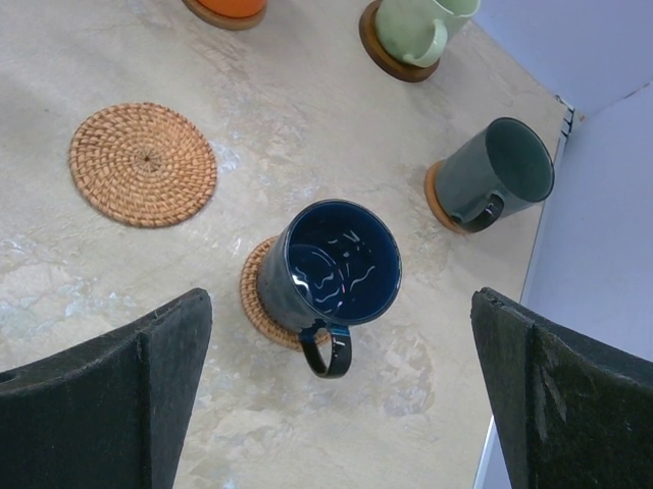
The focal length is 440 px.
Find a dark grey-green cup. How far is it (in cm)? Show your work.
Location: (495, 177)
Opposite edges: (443, 210), (543, 143)
Apparent size = sqrt((543 - 443)**2 + (210 - 143)**2) = 120 px
True size ~ 11.7 cm
Distance = focal length * true size / apparent size = 440 * 11.7 / 120 = 42.9 cm
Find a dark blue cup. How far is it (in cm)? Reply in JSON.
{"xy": [330, 270], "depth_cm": 38.1}
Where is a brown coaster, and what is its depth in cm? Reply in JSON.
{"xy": [144, 167], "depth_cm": 34.6}
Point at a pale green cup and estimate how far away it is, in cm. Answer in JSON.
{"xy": [417, 24], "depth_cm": 45.7}
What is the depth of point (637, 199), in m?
0.498
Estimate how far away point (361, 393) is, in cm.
37.8
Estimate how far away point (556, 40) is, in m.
0.623
